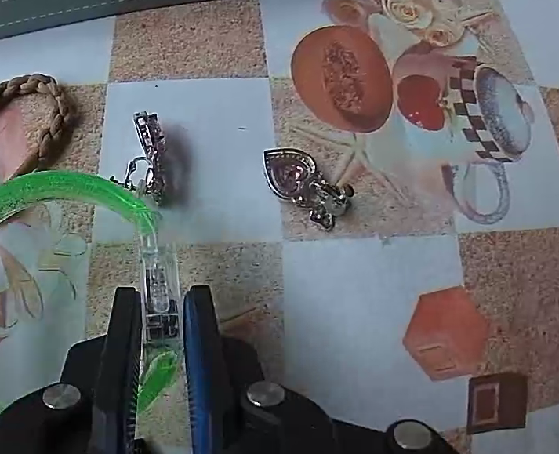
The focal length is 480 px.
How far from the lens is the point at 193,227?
0.521ft

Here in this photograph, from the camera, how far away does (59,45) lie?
0.180 meters

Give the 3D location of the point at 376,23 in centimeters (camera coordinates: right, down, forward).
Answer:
(4.7, -8.7, 19.8)

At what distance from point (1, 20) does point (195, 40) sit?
0.284ft

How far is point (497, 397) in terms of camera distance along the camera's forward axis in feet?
0.489

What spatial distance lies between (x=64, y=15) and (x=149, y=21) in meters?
0.038

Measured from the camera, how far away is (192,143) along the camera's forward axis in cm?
16.9

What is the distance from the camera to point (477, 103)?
18.8cm

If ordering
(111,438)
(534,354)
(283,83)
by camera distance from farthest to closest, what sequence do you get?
(283,83)
(534,354)
(111,438)

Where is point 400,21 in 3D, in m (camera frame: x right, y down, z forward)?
(0.059, -0.089, 0.200)

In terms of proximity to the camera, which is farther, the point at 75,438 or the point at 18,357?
the point at 18,357

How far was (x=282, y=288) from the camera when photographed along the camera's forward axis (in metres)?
0.155

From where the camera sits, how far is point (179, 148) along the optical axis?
0.552 feet

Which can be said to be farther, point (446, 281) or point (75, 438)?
point (446, 281)

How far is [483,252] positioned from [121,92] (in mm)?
150

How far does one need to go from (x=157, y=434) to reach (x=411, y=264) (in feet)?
0.323

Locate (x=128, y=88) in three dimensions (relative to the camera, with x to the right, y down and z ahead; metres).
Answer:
(-0.058, -0.054, 0.175)

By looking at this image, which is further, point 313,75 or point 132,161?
point 313,75

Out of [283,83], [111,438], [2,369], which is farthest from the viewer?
[283,83]

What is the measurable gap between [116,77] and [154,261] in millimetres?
89

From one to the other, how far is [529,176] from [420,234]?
0.195 feet

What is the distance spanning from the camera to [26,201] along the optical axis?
12.7cm

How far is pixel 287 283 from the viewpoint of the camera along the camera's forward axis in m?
0.156
